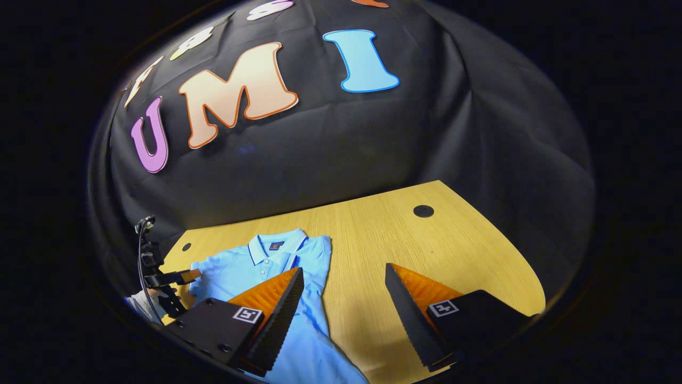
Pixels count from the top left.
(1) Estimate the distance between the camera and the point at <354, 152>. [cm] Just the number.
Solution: 45.3
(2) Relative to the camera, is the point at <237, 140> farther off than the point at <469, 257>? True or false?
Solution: True.
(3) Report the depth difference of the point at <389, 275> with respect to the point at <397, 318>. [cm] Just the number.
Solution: -5.7
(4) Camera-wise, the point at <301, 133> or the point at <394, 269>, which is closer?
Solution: point at <394, 269>
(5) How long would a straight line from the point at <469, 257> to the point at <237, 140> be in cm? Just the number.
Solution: 63.3
